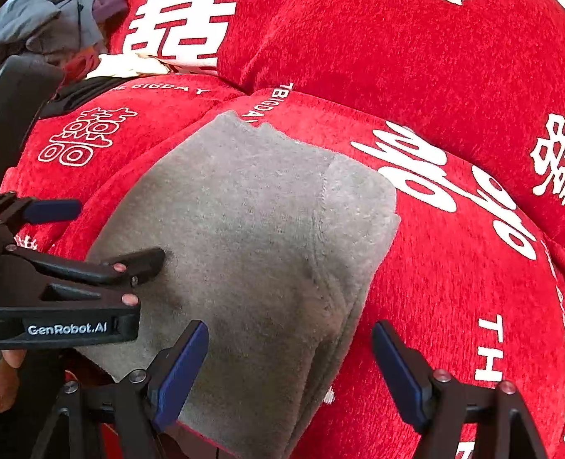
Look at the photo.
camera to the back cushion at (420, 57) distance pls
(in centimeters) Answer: 33.1
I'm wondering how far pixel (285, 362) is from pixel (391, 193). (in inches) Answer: 7.2
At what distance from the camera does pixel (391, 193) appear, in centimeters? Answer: 23.4
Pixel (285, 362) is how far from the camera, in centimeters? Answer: 13.3
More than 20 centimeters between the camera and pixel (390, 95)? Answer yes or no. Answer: Yes.
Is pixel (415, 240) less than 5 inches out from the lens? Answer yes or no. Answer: No.
